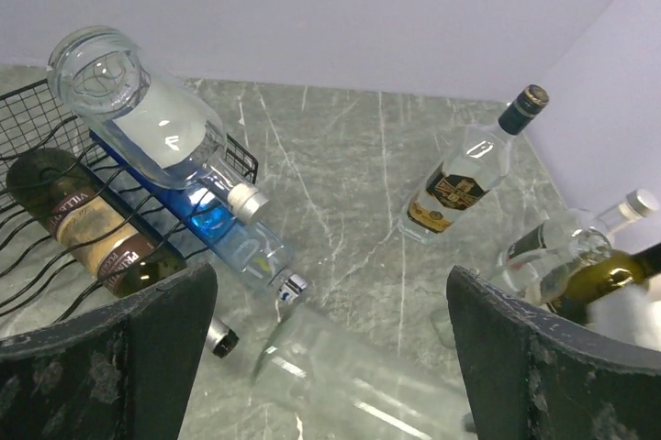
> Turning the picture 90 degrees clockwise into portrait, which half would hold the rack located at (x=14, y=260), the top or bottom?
Top.
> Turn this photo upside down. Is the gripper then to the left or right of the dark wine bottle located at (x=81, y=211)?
Left.
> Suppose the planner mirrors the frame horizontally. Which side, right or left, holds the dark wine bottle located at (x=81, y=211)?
Right.
